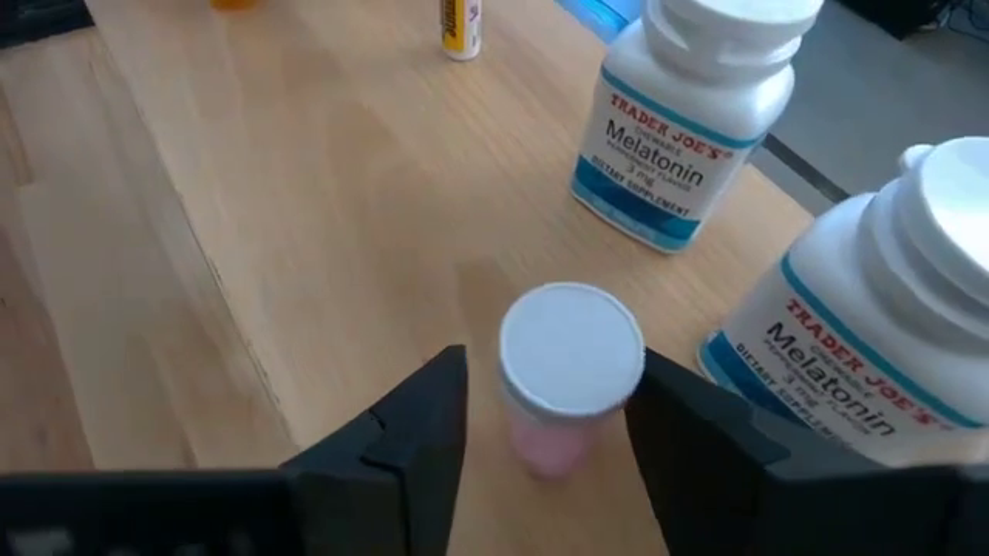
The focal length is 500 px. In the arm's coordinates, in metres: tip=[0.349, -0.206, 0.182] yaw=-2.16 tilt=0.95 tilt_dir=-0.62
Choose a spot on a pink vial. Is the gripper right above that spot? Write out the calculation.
Pink vial: pixel (570, 371)
Going straight down, the gripper lands at: (552, 362)
Gap right in the image: about 0.001 m
Gap up in the image: about -0.010 m
Image right, in the arm's axes = (cos(yaw), sin(yaw)) = (cos(-2.16), sin(-2.16)) = (-0.556, -0.831)
Image up, in the arm's axes = (-sin(yaw), cos(yaw)) = (0.831, -0.556)
Move = gap right * image right + gap up * image up = 0.001 * (-0.556, -0.831) + (-0.010) * (0.831, -0.556) = (-0.009, 0.005) m
Target = tip + move = (0.349, -0.206) + (-0.009, 0.005) = (0.340, -0.201) m
Distance to move = sqrt((-0.009)^2 + 0.005^2) = 0.010 m
Lined up (within 0.02 m)? 0.010 < 0.02, so yes
